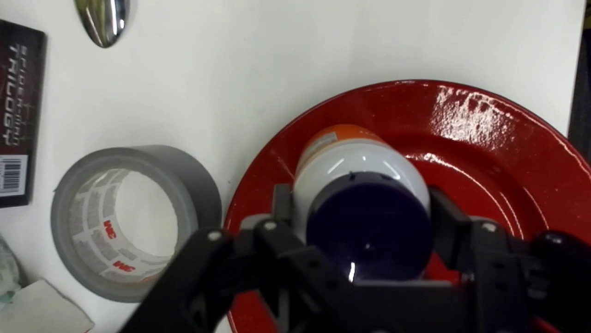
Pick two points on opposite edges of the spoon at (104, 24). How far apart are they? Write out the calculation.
Physical size ≈ 3.4 cm
Edge pixels: (82, 24), (125, 24)
Size in pixels = 125 - 82 = 43 px
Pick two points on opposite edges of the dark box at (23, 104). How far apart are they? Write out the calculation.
Physical size ≈ 14.0 cm
Edge pixels: (23, 26), (23, 205)
Size in pixels = 205 - 26 = 179 px
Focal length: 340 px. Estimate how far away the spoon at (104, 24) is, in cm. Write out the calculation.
Distance = focal length · physical size / size in pixels = 340 · 3.4 / 43 = 26.9 cm
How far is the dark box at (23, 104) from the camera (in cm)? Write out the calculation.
Distance = focal length · physical size / size in pixels = 340 · 14.0 / 179 = 26.6 cm
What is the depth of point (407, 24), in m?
0.24
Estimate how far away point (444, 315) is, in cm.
8.4
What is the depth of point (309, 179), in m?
0.16
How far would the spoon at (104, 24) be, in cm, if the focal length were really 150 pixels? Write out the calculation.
Distance = focal length · physical size / size in pixels = 150 · 3.4 / 43 = 11.9 cm
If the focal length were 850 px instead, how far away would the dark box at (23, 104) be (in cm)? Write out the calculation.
Distance = focal length · physical size / size in pixels = 850 · 14.0 / 179 = 66.5 cm
